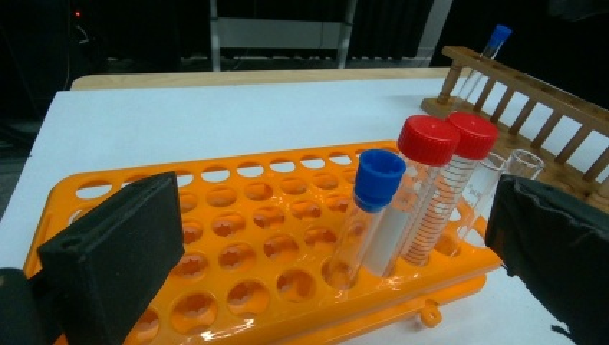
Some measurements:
> I want to know how far the blue-capped tube at (374, 209) is from the camera. Measure in cm.
Its depth is about 11.3cm.
> Distance of the spot at (563, 143) from camera < 20cm? Yes or no?
no
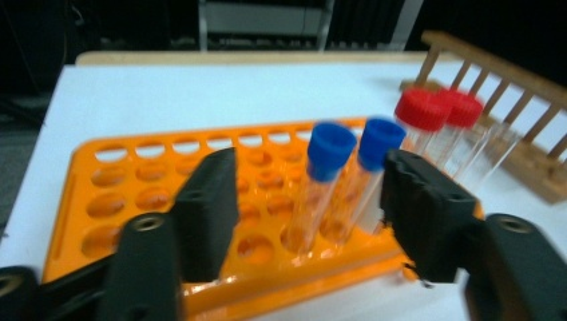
> I want to know how far the blue-capped tubes at (330, 143) is from the camera. Measure in cm.
Its depth is about 10.8cm.
> Distance of the red-capped tubes at (421, 111) from camera < 5.4cm? Yes or no?
no
